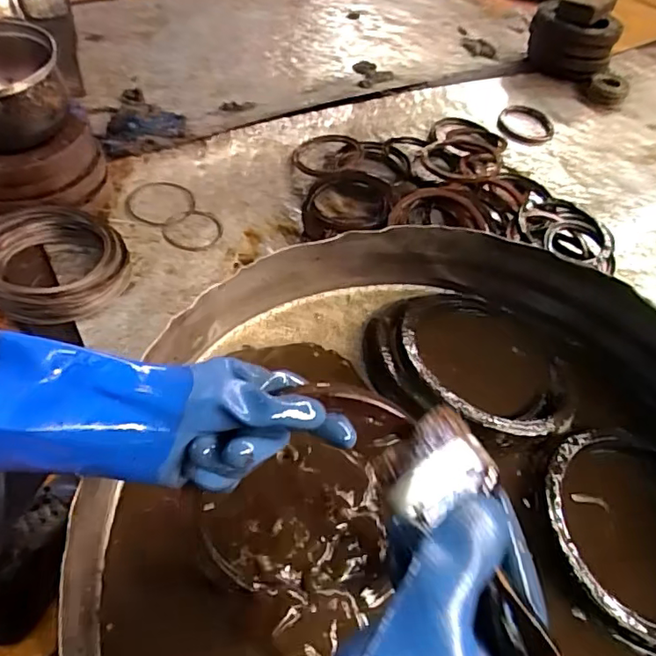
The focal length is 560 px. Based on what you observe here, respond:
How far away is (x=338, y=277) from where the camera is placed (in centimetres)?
58.3

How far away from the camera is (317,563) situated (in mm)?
443

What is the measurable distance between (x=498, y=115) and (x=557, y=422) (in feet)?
3.266

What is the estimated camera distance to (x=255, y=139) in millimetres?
1114

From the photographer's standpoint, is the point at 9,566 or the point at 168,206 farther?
the point at 168,206

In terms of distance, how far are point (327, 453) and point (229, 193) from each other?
0.705 metres

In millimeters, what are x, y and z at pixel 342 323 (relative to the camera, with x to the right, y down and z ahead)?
(15, -5, 582)

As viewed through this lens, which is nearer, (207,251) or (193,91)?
(207,251)

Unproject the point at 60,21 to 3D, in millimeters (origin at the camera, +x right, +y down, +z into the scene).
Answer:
(-522, -597, 1085)

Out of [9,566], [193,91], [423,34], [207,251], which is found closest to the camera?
[9,566]

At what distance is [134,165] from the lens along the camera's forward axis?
104.0 cm

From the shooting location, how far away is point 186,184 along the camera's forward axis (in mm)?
1053

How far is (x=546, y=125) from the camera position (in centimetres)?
130.2

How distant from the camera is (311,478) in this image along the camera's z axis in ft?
1.578

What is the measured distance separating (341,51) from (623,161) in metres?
0.728

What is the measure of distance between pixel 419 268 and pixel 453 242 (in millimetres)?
51

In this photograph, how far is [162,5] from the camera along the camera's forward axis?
142.5 cm

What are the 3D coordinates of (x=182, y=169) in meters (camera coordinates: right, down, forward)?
(-0.277, -0.302, 1.058)

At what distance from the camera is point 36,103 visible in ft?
2.682

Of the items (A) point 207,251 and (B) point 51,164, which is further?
(A) point 207,251

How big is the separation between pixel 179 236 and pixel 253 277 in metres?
0.513

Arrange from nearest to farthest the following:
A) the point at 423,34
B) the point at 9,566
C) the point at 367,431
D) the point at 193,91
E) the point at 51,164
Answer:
the point at 367,431
the point at 9,566
the point at 51,164
the point at 193,91
the point at 423,34

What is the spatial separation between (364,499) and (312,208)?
696 mm
